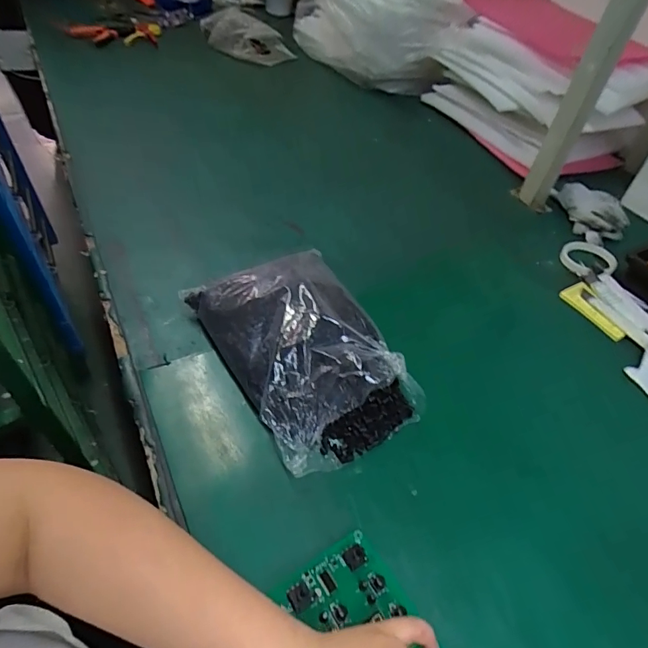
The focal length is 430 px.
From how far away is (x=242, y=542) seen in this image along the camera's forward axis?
17.28 inches

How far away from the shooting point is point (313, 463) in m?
0.46

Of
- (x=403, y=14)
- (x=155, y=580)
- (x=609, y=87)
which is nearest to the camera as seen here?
(x=155, y=580)

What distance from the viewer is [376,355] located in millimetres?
472

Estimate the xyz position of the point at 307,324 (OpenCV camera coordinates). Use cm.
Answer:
(-1.9, 0.3, 49.1)

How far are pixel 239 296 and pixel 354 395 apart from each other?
0.681 ft

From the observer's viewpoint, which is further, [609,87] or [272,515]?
[609,87]

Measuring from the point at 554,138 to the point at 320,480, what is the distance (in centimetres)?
76.0

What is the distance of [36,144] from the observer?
7.615 ft

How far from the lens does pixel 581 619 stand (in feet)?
1.33

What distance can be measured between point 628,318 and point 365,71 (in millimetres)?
938

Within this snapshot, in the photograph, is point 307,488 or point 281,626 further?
point 307,488

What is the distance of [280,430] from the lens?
0.46 m

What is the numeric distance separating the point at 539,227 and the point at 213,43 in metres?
1.12

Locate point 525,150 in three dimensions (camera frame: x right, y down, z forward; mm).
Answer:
(480, -410, 1043)

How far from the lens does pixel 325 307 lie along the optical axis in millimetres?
525

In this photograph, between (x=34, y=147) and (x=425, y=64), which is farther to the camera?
(x=34, y=147)

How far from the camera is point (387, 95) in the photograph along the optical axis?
1267 millimetres

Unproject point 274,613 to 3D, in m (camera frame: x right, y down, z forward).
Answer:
(-0.034, 0.201, 0.292)

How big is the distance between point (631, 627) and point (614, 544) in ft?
0.24

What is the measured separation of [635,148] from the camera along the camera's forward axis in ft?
3.54

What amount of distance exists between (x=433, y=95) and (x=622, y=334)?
0.89 m

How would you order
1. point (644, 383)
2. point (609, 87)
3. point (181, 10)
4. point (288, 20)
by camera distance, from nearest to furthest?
1. point (644, 383)
2. point (609, 87)
3. point (181, 10)
4. point (288, 20)
